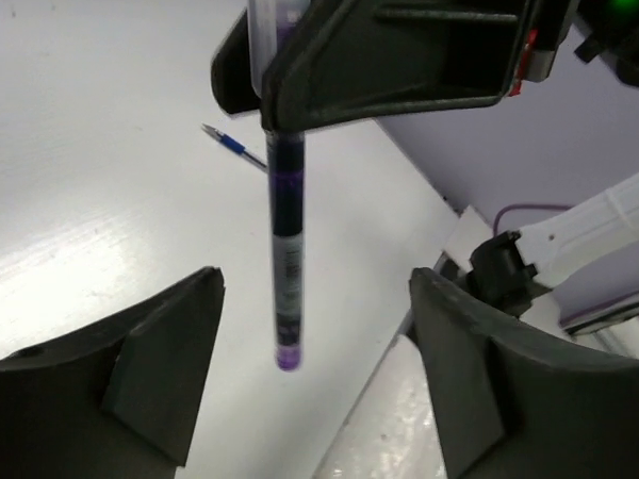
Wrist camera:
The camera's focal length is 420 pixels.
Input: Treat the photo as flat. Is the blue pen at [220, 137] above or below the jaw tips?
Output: above
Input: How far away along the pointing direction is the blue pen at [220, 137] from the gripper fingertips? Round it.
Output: 30 cm
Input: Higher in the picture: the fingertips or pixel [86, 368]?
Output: the fingertips
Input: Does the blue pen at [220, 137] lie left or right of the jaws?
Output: left
